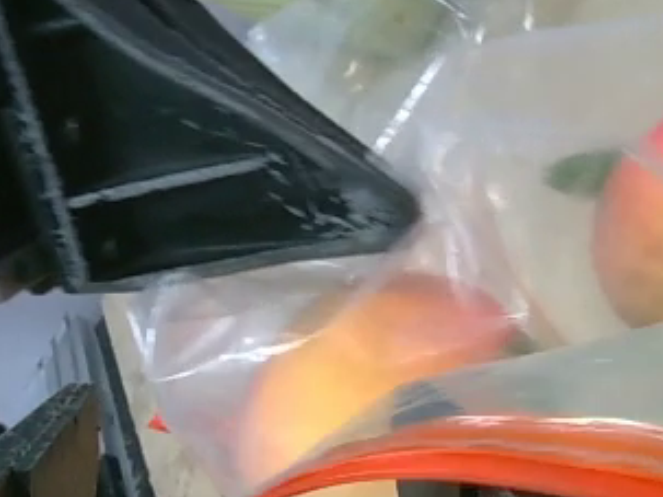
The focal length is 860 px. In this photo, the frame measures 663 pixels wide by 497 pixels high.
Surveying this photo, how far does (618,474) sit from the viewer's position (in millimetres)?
95

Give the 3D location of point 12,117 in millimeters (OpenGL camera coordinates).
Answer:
(-72, 30, -191)

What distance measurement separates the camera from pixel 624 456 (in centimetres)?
9.8

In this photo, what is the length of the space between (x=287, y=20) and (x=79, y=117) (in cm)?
28.4

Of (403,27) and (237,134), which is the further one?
(403,27)

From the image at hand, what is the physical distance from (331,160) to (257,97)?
0.071ft

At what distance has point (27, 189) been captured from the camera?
7.82 inches

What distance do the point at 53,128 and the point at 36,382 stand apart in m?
0.712

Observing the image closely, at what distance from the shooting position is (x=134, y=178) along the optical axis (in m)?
0.200

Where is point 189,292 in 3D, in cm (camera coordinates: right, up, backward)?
(-3.5, -1.1, -20.9)

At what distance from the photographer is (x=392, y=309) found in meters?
0.196

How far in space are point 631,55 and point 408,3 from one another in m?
0.123

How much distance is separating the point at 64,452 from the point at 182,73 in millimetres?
97

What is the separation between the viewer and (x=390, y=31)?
0.443 m

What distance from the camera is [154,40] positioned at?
0.187 meters

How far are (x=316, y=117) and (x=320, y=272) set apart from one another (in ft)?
0.119

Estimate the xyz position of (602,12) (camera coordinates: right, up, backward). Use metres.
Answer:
(0.113, 0.099, -0.378)

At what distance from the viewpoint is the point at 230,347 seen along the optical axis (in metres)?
0.208

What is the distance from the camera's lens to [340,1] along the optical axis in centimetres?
43.7
